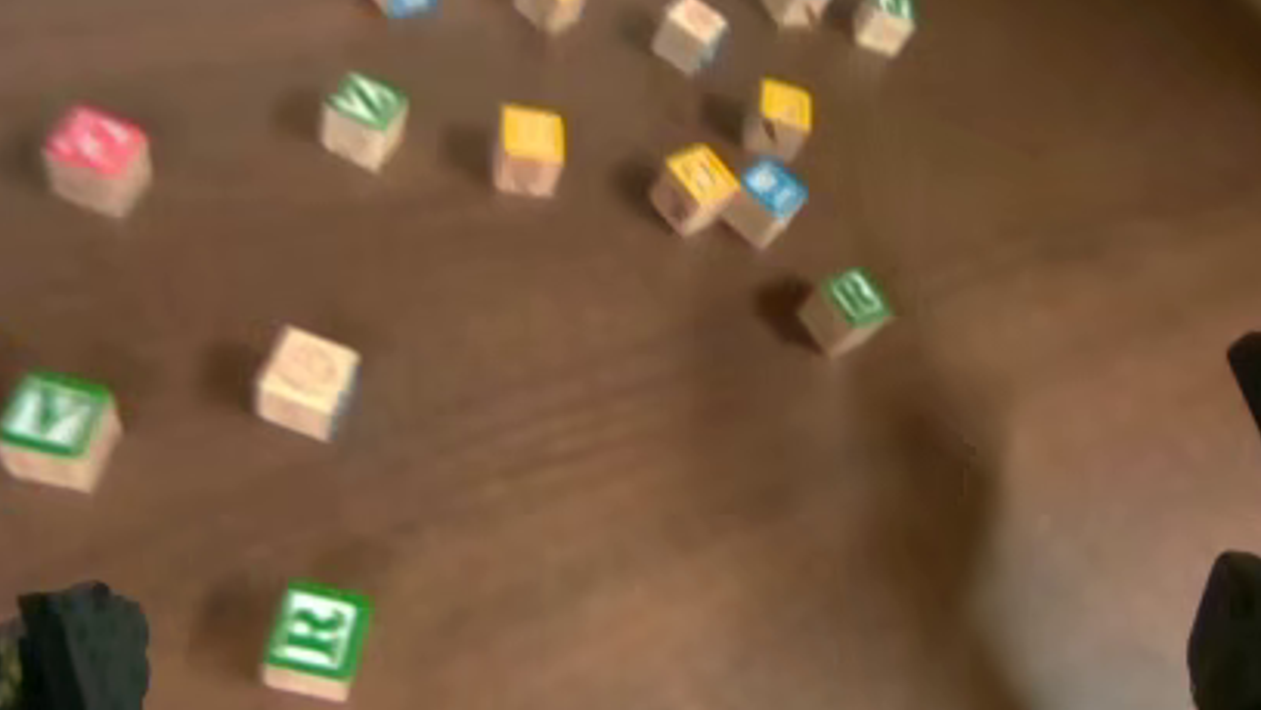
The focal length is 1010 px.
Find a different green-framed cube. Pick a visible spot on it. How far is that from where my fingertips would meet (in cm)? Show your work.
Where the fingertips would meet: at (627, 637), depth ≈ 9.5 cm
Different green-framed cube: at (60, 429), depth ≈ 36.6 cm
Forward = object depth − fingertip depth = 36.6 − 9.5 = 27.1 cm
Right of the fingertips ≈ -21.0 cm
Down from the fingertips ≈ 2.1 cm
Distance = √(forward² + right² + down²) = √(27.1² + (-21.0)² + 2.1²) = 34.3 cm
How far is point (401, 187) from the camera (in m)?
0.512
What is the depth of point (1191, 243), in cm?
69.1
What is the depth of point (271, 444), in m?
0.418
